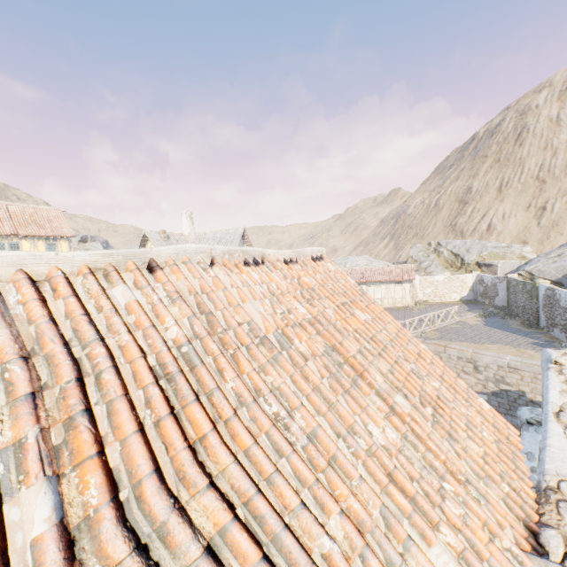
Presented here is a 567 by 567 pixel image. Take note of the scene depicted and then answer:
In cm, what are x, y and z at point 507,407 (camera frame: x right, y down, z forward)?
(1157, 639, 1466)

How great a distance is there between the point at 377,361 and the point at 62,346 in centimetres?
316

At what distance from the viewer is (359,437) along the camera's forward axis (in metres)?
2.43

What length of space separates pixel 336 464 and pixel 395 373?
1803 mm

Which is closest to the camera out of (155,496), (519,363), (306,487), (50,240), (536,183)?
(155,496)

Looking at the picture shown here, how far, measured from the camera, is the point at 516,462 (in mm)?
3557

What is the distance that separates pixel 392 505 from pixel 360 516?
1.26ft

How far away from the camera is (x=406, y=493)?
7.38ft

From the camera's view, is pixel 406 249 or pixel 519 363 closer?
pixel 519 363

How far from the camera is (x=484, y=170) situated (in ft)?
214

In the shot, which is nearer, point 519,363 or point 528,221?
point 519,363

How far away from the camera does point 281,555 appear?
149cm

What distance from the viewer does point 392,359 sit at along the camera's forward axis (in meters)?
3.89

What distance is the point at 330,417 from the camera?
2.38m

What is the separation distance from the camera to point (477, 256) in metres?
33.1

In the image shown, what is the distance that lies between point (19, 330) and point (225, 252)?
2.09m

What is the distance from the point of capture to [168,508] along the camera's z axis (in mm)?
1335

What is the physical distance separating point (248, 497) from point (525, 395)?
58.5 ft

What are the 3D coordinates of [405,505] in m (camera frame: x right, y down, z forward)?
(0.91, 1.65, 2.11)

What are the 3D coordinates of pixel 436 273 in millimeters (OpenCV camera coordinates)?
(18429, -1229, 34188)

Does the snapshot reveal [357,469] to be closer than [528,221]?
Yes

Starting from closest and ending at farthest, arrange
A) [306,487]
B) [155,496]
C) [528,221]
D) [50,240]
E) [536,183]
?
[155,496] → [306,487] → [50,240] → [528,221] → [536,183]

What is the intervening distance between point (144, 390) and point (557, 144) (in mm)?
80868
